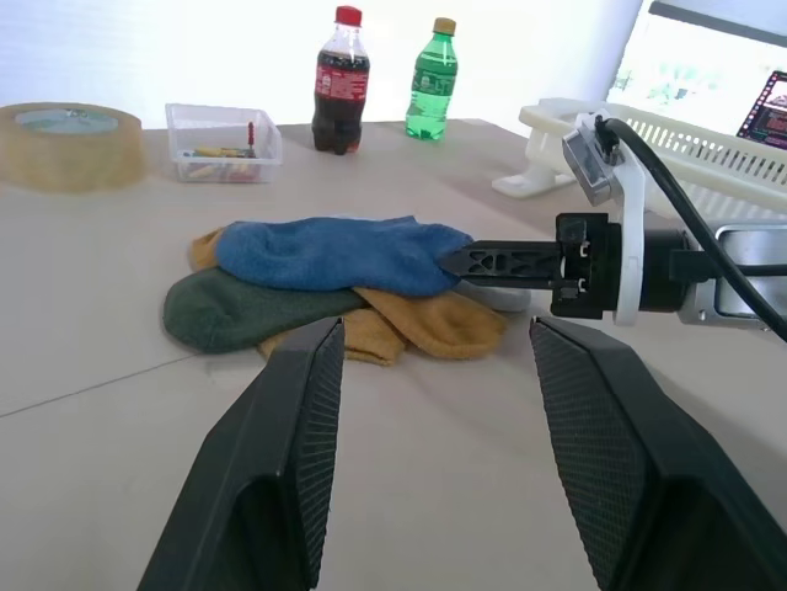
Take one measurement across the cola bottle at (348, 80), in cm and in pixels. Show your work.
True size ≈ 5.8 cm
Opposite edges: (317, 77), (367, 82)
Size in the image = √((367 − 317)² + (82 − 77)²) = 50 px
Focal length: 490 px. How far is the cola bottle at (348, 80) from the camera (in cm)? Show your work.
Depth = focal length × true size ÷ size in the image = 490 × 5.8 ÷ 50 = 56.8 cm
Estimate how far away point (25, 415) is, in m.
0.215
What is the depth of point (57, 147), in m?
0.387
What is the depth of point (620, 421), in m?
0.065
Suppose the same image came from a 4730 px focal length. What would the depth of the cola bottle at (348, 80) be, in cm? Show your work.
Depth = focal length × true size ÷ size in the image = 4730 × 5.8 ÷ 50 = 548.7 cm
